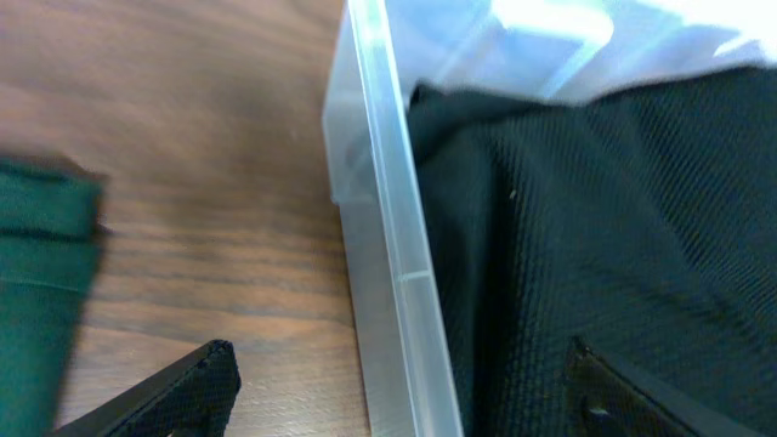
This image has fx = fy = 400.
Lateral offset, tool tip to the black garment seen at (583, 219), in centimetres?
8.3 centimetres to the right

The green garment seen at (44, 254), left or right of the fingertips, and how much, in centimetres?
14.0 centimetres to the left

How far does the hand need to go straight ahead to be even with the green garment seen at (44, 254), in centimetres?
6.4 centimetres

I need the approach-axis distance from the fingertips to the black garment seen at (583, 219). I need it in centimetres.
8.1 centimetres

